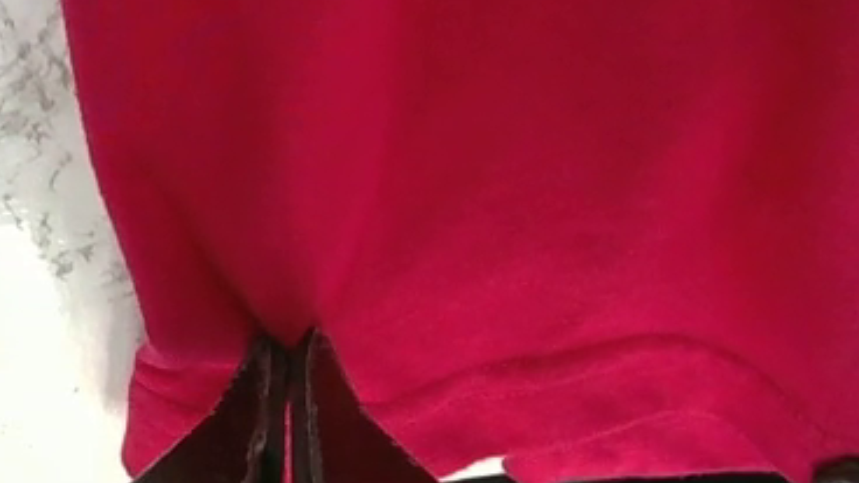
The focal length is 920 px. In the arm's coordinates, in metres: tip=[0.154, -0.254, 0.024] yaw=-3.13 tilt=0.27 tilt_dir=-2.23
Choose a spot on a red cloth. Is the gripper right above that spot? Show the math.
Red cloth: at (552, 43)
Spot straight below the gripper: (278, 323)
Offset right in the image: about 0.043 m
Offset up in the image: about 0.047 m
Image right, in the arm's axes = (cos(yaw), sin(yaw)) = (cos(-3.13), sin(-3.13)) = (-1.000, -0.012)
Image up, in the arm's axes = (-sin(yaw), cos(yaw)) = (0.012, -1.000)
Move = offset right * image right + offset up * image up = 0.043 * (-1.000, -0.012) + 0.047 * (0.012, -1.000) = (-0.042, -0.048) m
New position = tip + move = (0.154, -0.254) + (-0.042, -0.048) = (0.112, -0.302) m
Distance to move = sqrt((-0.042)^2 + (-0.048)^2) = 0.064 m
Lined up (within 0.02 m)? 0.064 >= 0.02, so no
